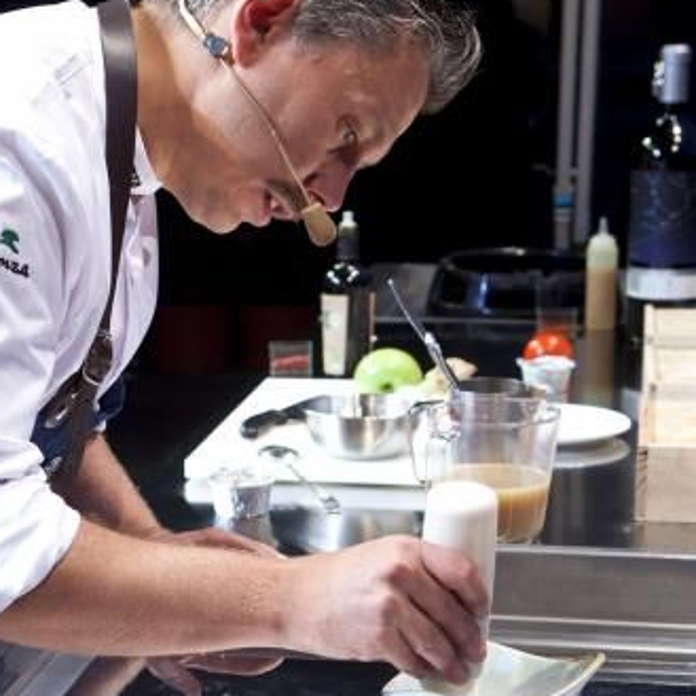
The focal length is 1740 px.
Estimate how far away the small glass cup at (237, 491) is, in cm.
209.6
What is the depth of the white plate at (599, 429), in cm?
252.5
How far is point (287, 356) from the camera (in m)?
2.939
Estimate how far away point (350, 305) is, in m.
2.975
